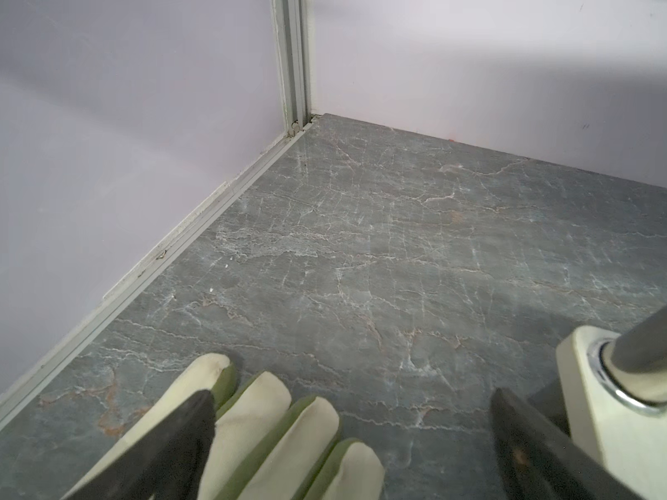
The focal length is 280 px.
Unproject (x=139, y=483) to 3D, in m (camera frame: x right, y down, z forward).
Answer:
(-0.044, 0.050, 0.067)

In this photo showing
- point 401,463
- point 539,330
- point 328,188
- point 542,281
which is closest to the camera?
point 401,463

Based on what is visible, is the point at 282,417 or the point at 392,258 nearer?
the point at 282,417

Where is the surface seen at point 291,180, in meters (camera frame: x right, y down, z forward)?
(-0.048, -0.076, 0.325)

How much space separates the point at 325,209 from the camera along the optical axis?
0.29 m

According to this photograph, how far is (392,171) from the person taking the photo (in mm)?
339

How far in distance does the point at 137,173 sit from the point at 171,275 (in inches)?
4.06

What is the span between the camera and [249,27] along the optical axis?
1.129 feet

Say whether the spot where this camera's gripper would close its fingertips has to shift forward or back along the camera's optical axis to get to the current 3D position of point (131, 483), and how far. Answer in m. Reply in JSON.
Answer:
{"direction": "back", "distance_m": 0.031}

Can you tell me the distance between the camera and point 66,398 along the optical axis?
6.95 inches

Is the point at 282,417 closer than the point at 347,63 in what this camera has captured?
Yes

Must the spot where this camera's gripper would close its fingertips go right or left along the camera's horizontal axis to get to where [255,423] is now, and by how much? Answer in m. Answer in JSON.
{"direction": "left", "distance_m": 0.046}

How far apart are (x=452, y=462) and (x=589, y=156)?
0.41 m

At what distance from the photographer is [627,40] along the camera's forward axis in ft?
0.93

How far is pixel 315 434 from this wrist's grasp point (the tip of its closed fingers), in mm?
66

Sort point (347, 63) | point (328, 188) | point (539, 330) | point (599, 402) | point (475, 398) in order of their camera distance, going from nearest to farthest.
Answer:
point (599, 402)
point (475, 398)
point (539, 330)
point (328, 188)
point (347, 63)

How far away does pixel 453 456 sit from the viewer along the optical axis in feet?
0.51

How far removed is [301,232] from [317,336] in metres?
0.10

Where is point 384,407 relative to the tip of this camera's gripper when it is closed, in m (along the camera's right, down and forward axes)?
(0.027, 0.040, 0.075)

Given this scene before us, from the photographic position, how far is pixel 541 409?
15.3 cm

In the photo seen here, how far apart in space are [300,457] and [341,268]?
0.13 m

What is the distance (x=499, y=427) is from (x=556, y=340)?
155mm

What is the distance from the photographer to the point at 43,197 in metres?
0.21

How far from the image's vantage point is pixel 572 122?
0.34m

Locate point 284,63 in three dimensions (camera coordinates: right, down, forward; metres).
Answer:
(-0.070, -0.252, 0.406)

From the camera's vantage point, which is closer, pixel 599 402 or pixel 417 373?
pixel 599 402

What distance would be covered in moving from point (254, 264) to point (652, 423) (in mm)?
244
